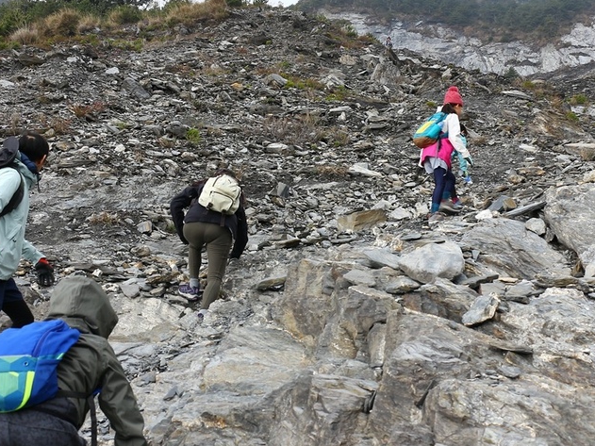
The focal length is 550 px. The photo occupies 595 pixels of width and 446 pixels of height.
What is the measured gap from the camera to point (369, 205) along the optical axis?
30.9 ft

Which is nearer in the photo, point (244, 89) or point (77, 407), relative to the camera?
point (77, 407)

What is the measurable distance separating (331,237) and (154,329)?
3190 mm

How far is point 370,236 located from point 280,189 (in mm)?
2152

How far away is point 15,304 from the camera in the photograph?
176 inches

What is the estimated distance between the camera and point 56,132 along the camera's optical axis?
11044 mm

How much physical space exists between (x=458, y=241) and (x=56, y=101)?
10.3 metres

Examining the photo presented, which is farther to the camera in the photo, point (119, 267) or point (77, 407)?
point (119, 267)

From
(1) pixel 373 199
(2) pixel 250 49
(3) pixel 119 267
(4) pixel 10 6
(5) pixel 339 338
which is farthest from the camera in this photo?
(4) pixel 10 6

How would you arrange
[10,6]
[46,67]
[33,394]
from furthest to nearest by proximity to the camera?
[10,6] > [46,67] > [33,394]

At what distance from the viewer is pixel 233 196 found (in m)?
6.17

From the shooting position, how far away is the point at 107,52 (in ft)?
56.8

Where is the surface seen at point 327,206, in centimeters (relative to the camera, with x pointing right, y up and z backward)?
(51, 28, -945)

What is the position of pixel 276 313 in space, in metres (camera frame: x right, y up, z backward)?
(-0.22, -0.97, -5.85)

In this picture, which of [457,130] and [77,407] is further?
[457,130]

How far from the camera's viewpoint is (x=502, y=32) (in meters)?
50.5

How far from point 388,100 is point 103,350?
14.2 meters

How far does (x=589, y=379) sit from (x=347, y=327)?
1.85m

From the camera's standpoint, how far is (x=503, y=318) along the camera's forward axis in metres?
4.22

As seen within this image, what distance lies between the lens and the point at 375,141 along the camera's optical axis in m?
12.7

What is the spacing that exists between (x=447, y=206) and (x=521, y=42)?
46.7 metres

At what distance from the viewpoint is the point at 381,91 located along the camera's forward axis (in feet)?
55.6

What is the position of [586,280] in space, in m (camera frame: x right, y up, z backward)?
(2.51, -0.51, -4.85)
